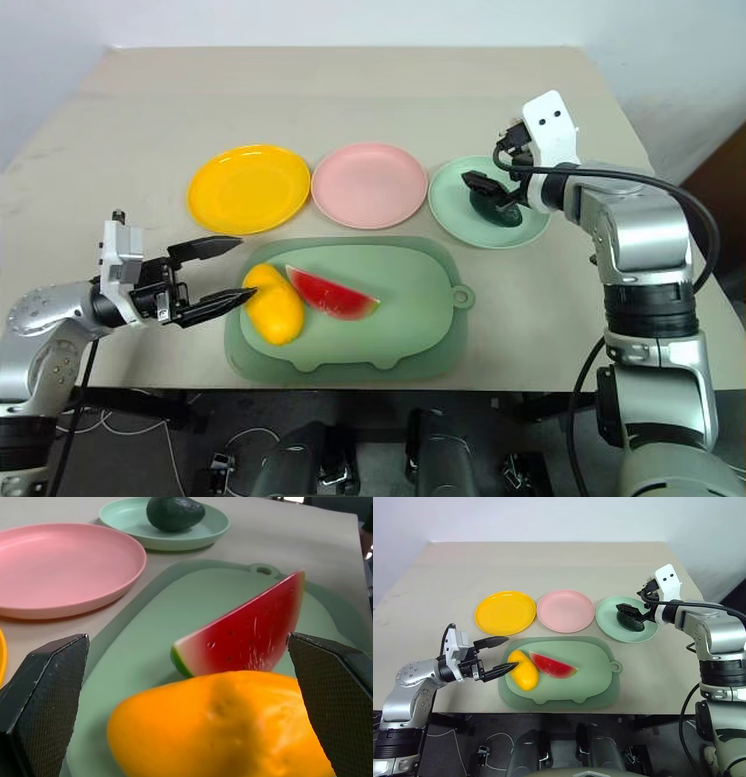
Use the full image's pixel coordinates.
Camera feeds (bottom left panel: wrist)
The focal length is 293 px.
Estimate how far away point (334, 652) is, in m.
0.074
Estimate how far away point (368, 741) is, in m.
0.060
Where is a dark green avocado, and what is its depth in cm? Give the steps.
Position in the image: (176, 511)
Edges: (147, 501), (196, 524)
Span in pixels = √((196 - 147)² + (524 - 501)²) = 54 px
Real span ≈ 7.3 cm
Depth = focal length · real span / span in pixels = 293 · 7.3 / 54 = 39.6 cm
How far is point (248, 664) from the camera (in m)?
0.175
